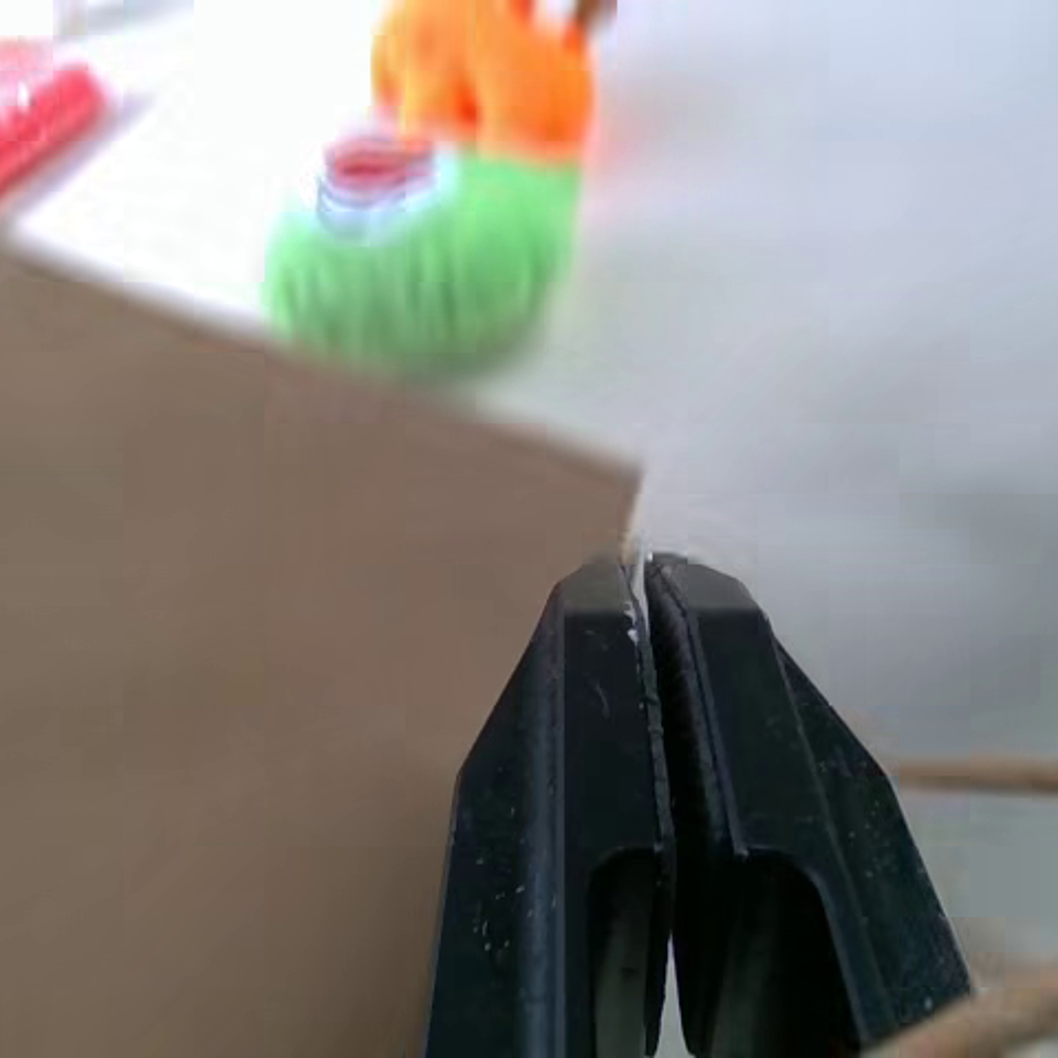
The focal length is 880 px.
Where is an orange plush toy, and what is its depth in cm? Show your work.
Location: (470, 71)
Edges: (373, 67), (590, 81)
Size in pixels = sqrt((590 - 373)^2 + (81 - 67)^2) = 217 px
Actual size: about 7.9 cm
Distance from the camera = focal length * actual size / size in pixels = 880 * 7.9 / 217 = 32.0 cm
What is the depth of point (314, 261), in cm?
23.6
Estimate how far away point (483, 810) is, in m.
0.063
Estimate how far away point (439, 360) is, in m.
0.254
